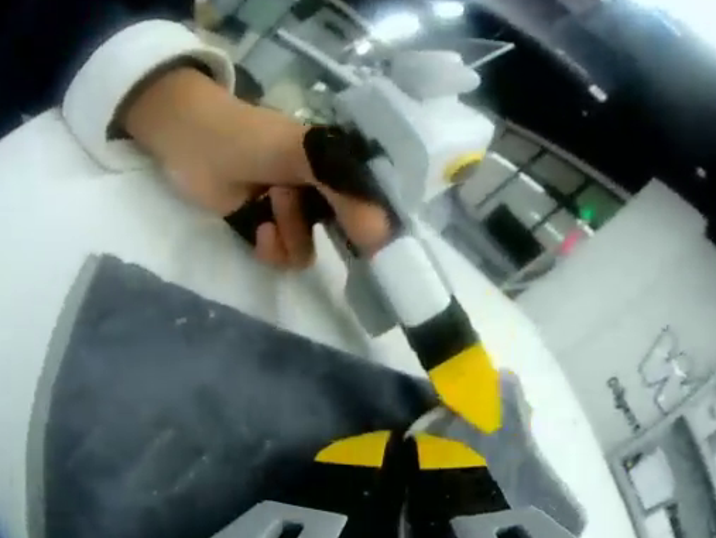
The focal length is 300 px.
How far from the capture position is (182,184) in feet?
0.488

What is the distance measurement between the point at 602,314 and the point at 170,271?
9.990 feet

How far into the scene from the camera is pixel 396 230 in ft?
0.368

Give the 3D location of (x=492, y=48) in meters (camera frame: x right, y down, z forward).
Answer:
(0.220, -0.404, 0.388)

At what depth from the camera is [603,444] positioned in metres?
1.655

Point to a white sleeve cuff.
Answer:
[133, 65]

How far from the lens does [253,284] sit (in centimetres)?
15.7

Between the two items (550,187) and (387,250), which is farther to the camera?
(550,187)

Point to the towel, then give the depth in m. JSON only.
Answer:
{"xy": [191, 425], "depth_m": 0.080}

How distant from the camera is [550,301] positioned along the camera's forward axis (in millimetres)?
2501

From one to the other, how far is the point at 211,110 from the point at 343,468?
0.170m

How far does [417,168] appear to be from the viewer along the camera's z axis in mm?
133

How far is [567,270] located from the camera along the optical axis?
7.974 ft

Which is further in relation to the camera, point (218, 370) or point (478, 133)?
point (478, 133)

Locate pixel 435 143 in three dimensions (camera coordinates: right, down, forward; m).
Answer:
(0.033, -0.057, 0.124)

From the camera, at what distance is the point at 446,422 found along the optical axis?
0.128 meters

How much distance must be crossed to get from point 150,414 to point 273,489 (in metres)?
0.050

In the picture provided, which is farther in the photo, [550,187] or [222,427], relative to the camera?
[550,187]

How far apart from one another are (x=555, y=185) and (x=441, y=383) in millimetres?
4347
